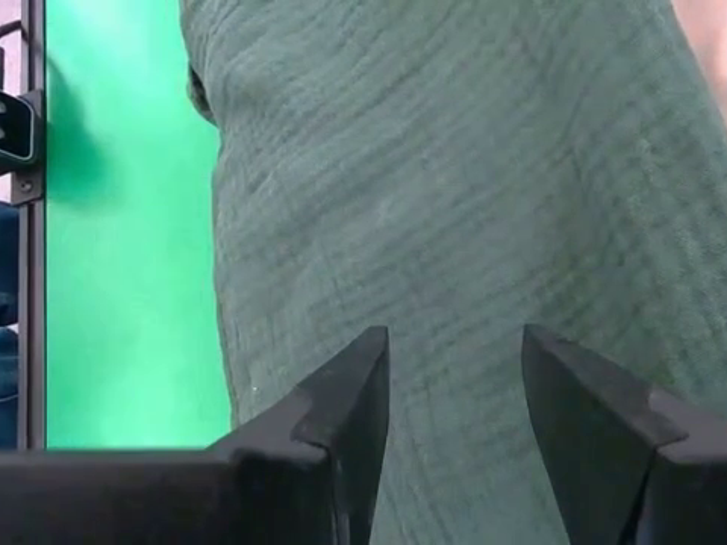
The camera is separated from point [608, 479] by 6.9 centimeters.
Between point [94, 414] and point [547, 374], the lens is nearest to point [547, 374].
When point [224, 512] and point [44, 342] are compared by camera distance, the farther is point [44, 342].
